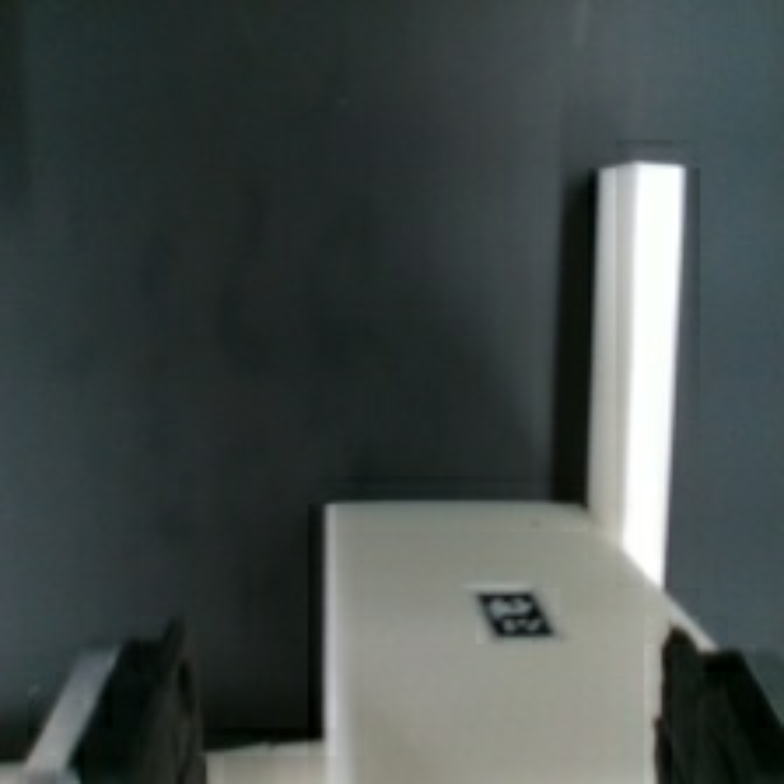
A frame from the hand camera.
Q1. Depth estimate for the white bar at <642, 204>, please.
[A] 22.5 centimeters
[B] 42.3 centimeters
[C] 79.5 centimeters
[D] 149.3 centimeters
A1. A

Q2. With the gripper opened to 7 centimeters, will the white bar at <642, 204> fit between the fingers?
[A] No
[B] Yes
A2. B

